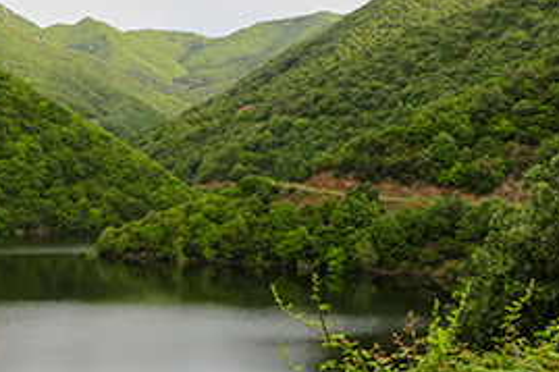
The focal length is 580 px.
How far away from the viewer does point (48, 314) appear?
121 feet

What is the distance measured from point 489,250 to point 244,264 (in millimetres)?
41642

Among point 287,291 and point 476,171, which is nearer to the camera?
point 287,291

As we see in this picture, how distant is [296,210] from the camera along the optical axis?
62758mm

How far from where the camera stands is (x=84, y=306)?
132 ft

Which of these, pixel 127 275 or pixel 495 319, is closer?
pixel 495 319

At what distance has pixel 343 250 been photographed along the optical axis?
5685 cm

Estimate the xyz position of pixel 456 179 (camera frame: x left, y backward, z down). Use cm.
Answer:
(-1653, -6435, -44)

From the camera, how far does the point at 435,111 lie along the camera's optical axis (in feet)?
245

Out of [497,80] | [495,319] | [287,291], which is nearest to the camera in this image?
[495,319]

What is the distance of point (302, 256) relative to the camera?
5870 centimetres

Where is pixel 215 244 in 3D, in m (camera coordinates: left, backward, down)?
(7.26, -62.01, 6.31)

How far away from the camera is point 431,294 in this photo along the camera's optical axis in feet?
161

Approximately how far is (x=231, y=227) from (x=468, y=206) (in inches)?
859

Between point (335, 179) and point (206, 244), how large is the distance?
65.5ft

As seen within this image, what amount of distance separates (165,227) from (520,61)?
5402 cm

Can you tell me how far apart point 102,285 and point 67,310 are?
10.7 metres

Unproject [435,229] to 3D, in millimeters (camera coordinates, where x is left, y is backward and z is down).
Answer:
(-12978, -56819, 4056)

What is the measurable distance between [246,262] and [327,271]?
8918 millimetres

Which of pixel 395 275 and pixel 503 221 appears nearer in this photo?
pixel 503 221

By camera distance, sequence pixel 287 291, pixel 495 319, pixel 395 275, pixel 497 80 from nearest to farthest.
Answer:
pixel 495 319 < pixel 287 291 < pixel 395 275 < pixel 497 80

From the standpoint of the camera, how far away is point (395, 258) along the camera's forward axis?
186 feet

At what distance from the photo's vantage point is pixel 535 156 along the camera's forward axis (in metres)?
61.1
